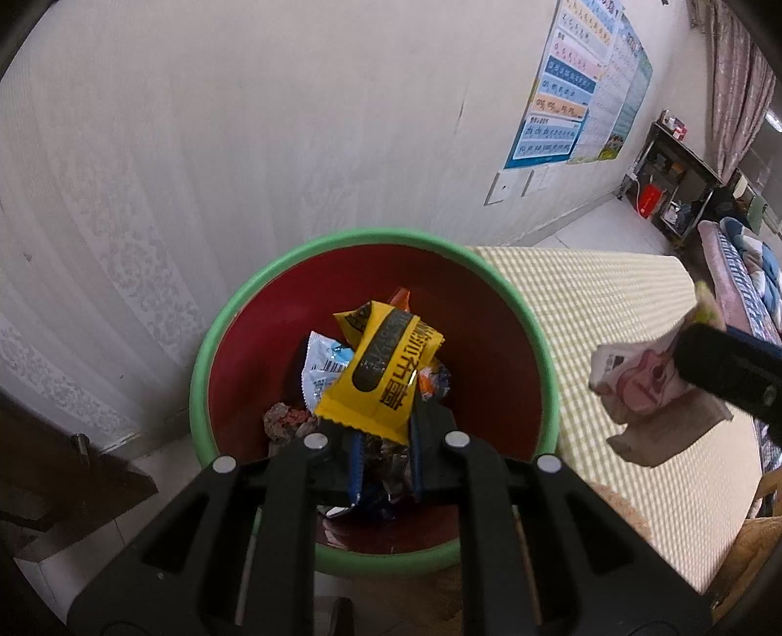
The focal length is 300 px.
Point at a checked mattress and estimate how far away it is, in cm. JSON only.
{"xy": [626, 313], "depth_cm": 28.0}
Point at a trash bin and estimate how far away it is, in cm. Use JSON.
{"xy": [210, 352], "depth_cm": 17.3}
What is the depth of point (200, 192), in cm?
25.6
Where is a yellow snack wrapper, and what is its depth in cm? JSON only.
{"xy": [386, 374], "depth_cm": 9.6}
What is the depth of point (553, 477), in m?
0.06
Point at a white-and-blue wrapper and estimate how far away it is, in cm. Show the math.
Location: (320, 367)
Edges: (303, 399), (334, 339)
Apparent size = √((334 - 303)² + (399 - 339)²) = 68 px
Physical size ≈ 6.6 cm
Depth = focal length × physical size / apparent size = 300 × 6.6 / 68 = 29.1 cm
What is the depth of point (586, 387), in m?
0.21
